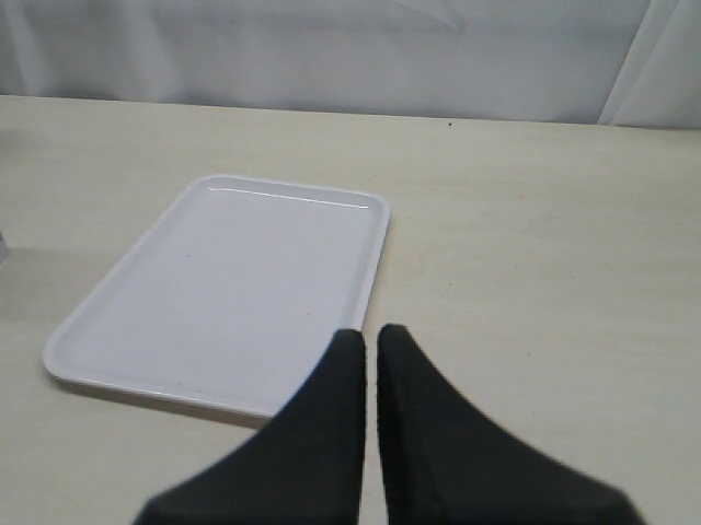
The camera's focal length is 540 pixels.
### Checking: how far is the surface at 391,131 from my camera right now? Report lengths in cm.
about 65.6 centimetres

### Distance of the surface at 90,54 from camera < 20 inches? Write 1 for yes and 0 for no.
0

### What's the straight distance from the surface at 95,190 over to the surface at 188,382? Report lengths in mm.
about 269 millimetres

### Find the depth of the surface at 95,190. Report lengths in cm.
about 52.4 centimetres

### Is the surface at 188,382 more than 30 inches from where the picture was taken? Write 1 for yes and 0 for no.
0

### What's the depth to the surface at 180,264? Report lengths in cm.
about 43.6 centimetres

